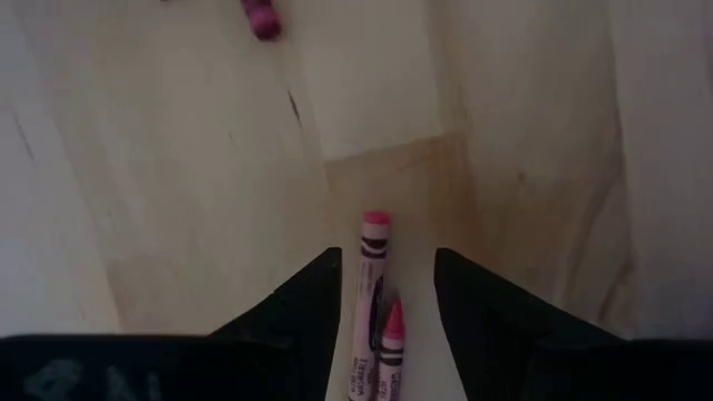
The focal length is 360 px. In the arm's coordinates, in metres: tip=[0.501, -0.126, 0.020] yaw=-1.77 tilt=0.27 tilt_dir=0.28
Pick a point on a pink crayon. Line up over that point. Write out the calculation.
Pink crayon: at (377, 221)
Going straight down, the gripper lands at: (394, 255)
Offset right in the picture ≈ -0.005 m
Offset up in the picture ≈ 0.012 m
Picture right, in the arm's axes = (cos(yaw), sin(yaw)) = (cos(-1.77), sin(-1.77)) = (-0.198, -0.980)
Picture up, in the arm's axes = (-sin(yaw), cos(yaw)) = (0.980, -0.198)
Move = offset right · picture right + offset up · picture up = -0.005 · (-0.198, -0.980) + 0.012 · (0.980, -0.198) = (0.013, 0.003) m
New position = tip + move = (0.501, -0.126) + (0.013, 0.003) = (0.514, -0.123) m
Distance to move = √(0.013² + 0.003²) = 0.013 m
Already lined up (within 0.02 m)? 0.013 < 0.02, so yes
